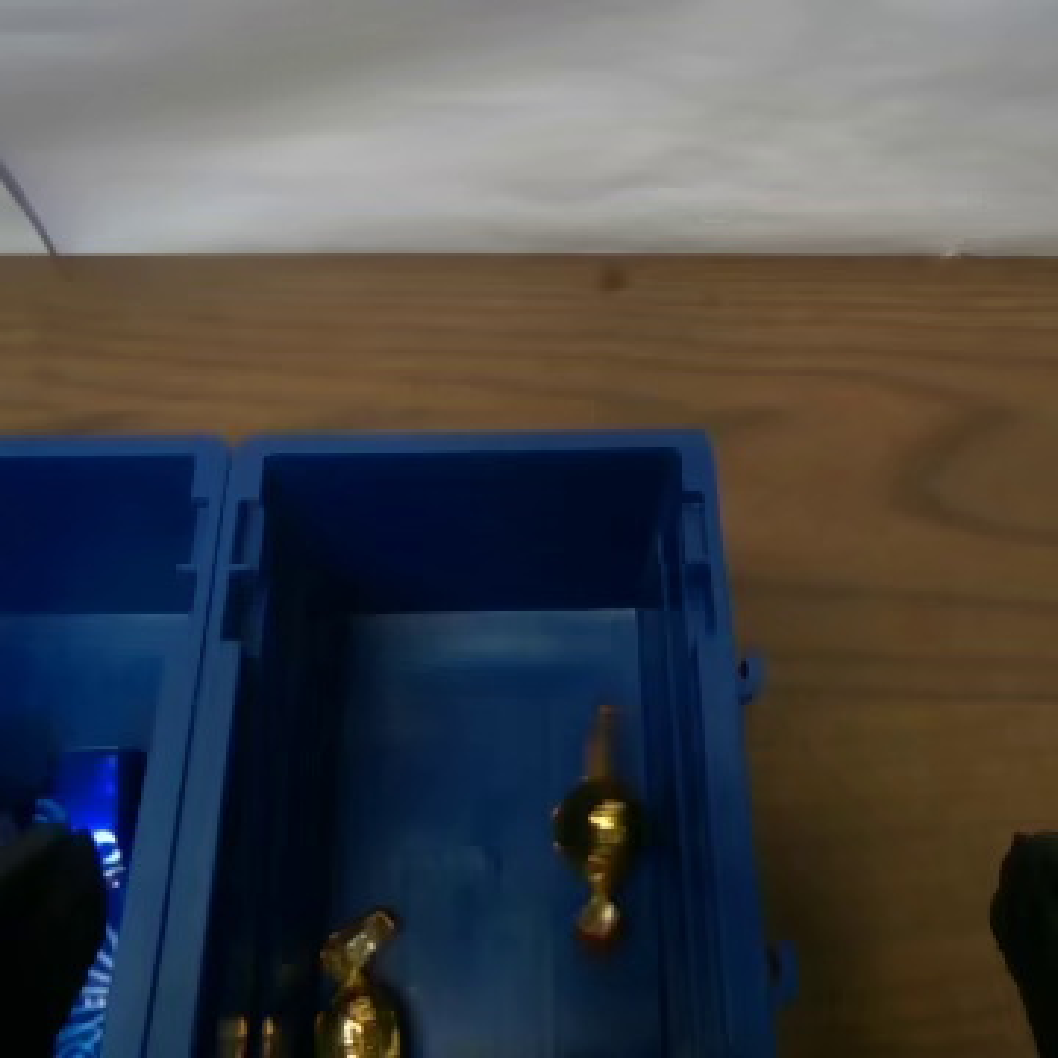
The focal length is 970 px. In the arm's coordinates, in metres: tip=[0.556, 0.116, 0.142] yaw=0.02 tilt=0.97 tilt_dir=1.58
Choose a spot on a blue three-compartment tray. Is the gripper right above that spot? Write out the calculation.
Blue three-compartment tray: pixel (333, 621)
Going straight down, the gripper lands at: (552, 945)
Error right in the picture ≈ -0.059 m
Error up in the picture ≈ 0.074 m
Picture right, in the arm's axes = (cos(yaw), sin(yaw)) = (cos(0.02), sin(0.02)) = (1.000, 0.020)
Picture up, in the arm's axes = (-sin(yaw), cos(yaw)) = (-0.020, 1.000)
Move = error right × picture right + error up × picture up = -0.059 × (1.000, 0.020) + 0.074 × (-0.020, 1.000) = (-0.060, 0.073) m
Goal = tip + move = (0.556, 0.116) + (-0.060, 0.073) = (0.496, 0.189) m
Length of the move = √((-0.060)² + 0.073²) = 0.094 m
Lined up (within 0.02 m)? 0.094 ≥ 0.02, so no
